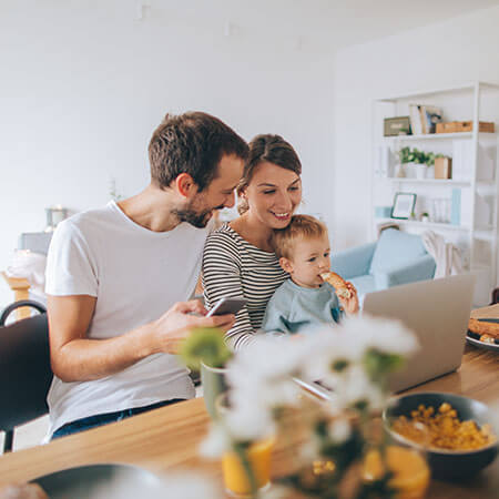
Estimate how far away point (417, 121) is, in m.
4.855
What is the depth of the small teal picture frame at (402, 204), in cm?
523.0
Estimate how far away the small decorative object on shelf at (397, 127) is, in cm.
500.4
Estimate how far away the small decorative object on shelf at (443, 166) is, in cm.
470.3
